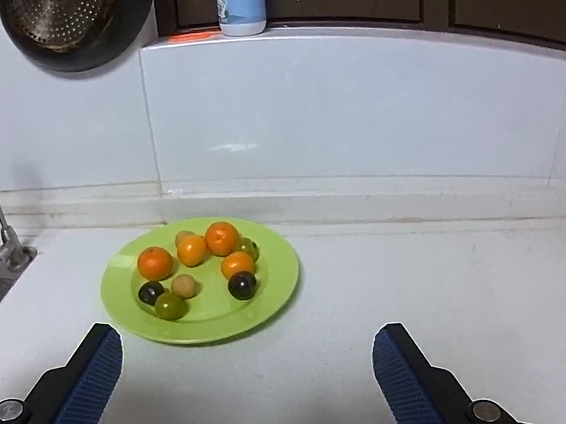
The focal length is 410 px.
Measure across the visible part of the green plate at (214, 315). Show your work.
True size ≈ 21.9 cm
Edge pixels: (101, 281), (297, 281)
Size in the image = 297 - 101 = 196 px
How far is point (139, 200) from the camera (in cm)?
55.7
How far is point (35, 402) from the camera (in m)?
0.077
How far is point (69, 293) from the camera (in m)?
0.449
